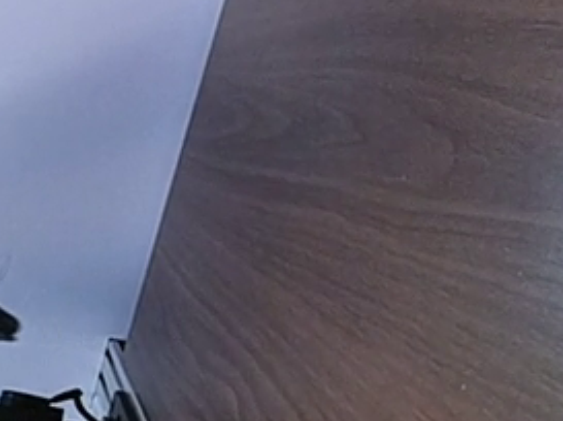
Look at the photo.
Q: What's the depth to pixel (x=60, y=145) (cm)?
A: About 69.4 cm.
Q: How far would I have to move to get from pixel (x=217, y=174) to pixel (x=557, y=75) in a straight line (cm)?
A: About 37.1 cm.
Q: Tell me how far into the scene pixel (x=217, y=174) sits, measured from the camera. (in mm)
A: About 585 mm.
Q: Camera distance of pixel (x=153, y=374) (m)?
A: About 0.603 m.
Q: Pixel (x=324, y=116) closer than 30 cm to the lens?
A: No.
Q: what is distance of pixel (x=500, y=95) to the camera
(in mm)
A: About 280 mm.
